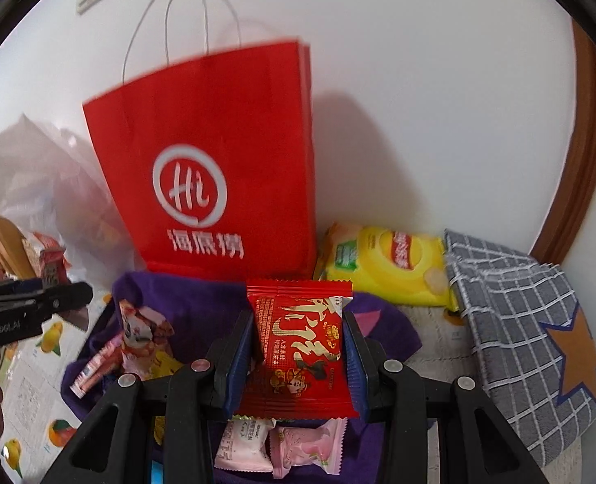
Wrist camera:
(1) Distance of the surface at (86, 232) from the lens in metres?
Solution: 0.246 m
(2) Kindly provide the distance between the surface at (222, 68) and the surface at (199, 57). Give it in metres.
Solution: 0.023 m
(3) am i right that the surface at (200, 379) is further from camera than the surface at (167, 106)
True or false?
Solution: False
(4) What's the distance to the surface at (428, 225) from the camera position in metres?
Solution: 0.349 m
